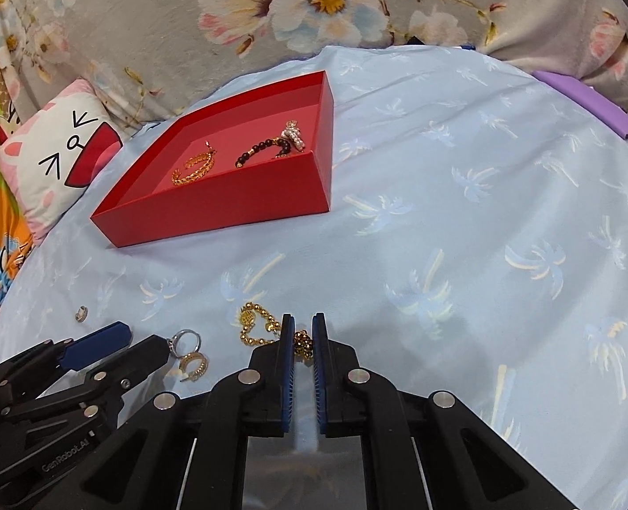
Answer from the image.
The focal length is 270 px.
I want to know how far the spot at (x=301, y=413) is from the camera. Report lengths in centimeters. around 11.0 cm
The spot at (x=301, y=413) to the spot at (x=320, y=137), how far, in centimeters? around 17.8 cm
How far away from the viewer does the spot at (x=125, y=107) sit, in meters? around 0.532 m
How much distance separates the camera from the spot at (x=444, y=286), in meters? around 0.132 m
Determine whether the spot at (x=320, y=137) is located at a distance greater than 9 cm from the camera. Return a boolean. true
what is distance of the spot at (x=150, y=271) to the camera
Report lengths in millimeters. around 204 mm
